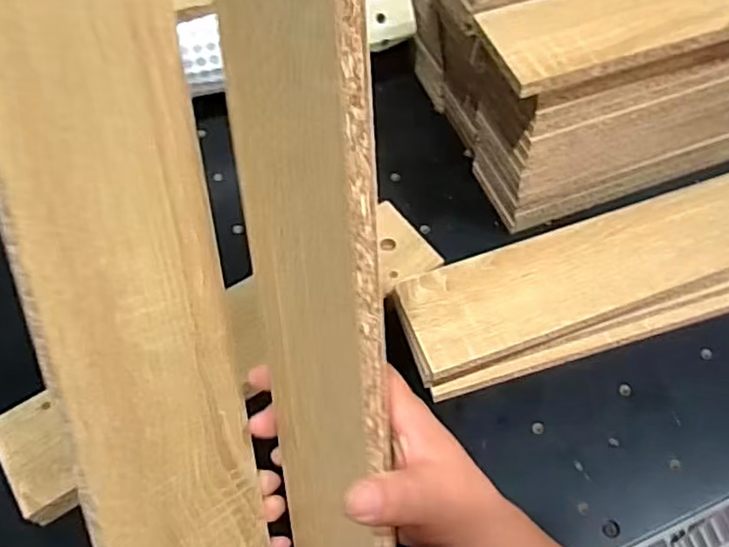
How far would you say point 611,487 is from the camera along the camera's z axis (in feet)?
1.488

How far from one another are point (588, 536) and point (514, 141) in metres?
0.334

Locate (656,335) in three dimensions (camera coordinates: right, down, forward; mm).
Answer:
(256, 56, 521)

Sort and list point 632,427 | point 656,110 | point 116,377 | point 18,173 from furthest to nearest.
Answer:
point 656,110 → point 632,427 → point 116,377 → point 18,173

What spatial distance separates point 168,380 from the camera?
1.055 ft

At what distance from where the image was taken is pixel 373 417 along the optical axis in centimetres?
26.6

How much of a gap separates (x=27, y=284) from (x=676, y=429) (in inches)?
17.81

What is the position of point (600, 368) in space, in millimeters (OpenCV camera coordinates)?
(204, 82, 512)

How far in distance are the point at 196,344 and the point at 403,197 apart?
35.4cm

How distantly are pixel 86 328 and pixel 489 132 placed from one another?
1.352 ft

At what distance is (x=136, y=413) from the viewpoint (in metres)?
0.310

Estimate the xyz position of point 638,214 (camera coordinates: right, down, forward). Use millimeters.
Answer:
(245, -51, 542)

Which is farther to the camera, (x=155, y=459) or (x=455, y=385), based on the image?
(x=455, y=385)

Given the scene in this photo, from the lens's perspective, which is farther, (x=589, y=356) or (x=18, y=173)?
(x=589, y=356)

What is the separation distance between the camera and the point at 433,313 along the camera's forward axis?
502 mm

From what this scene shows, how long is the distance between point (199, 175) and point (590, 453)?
350 mm

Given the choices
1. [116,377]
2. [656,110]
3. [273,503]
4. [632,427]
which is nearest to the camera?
[116,377]

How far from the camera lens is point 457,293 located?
0.514 metres

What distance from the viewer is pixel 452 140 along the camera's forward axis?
695 mm

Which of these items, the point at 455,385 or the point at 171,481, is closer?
the point at 171,481

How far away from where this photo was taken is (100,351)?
0.969 ft

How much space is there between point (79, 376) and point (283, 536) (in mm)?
167

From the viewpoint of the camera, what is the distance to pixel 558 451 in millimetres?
476
